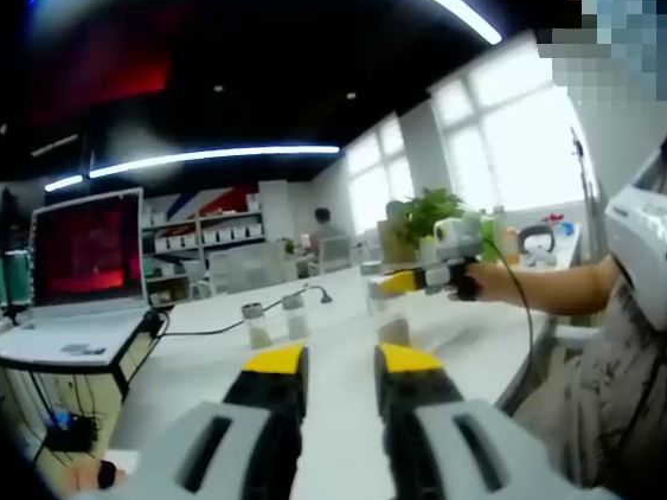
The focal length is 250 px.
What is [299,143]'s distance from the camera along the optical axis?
4195 mm

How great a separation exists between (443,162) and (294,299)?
2.908m

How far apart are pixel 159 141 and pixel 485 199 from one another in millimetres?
4532

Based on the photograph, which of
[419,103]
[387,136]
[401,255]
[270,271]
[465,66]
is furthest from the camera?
[387,136]

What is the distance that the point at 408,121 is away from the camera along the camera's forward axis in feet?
10.004

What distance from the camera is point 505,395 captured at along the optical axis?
0.631ft

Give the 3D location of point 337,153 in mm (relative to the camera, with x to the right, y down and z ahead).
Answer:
(63, -1933, 4710)

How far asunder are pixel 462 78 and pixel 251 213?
4.618 metres

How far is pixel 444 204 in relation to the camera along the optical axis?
1078 millimetres

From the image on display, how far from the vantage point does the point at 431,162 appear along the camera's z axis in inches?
114.06

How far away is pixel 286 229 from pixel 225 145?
2.282m

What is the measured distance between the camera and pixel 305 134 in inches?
157.97

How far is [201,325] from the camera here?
26.49 inches

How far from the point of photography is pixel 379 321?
35.6 cm

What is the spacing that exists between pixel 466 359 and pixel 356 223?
450.1 centimetres

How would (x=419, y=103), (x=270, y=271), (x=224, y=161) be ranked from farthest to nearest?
(x=224, y=161) → (x=419, y=103) → (x=270, y=271)

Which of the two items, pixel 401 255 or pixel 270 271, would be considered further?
pixel 270 271

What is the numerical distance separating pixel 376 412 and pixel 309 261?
308.1cm

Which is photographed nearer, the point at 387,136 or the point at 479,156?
the point at 479,156

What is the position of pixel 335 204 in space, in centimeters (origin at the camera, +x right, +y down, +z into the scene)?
(4.9, -97.8, 525.9)

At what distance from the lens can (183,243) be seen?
4443mm

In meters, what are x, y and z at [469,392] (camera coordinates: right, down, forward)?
(0.150, 0.164, 0.214)

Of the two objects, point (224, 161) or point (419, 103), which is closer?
point (419, 103)
